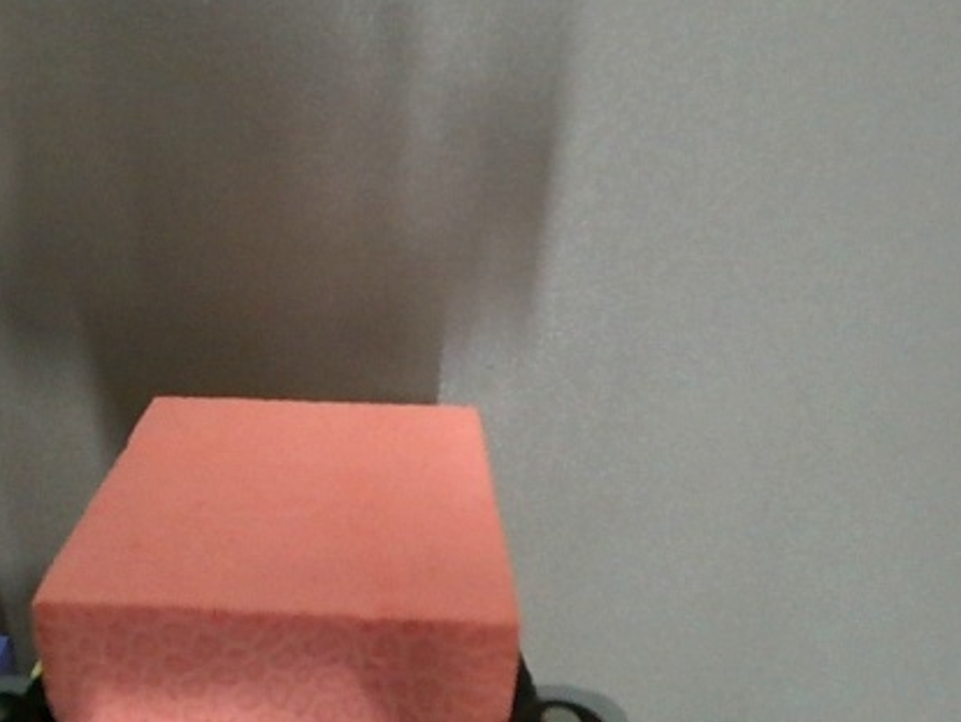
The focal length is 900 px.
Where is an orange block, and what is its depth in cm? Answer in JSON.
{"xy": [275, 609], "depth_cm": 10.7}
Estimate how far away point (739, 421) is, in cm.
19.4
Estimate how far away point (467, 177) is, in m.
0.173
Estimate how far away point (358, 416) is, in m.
0.159
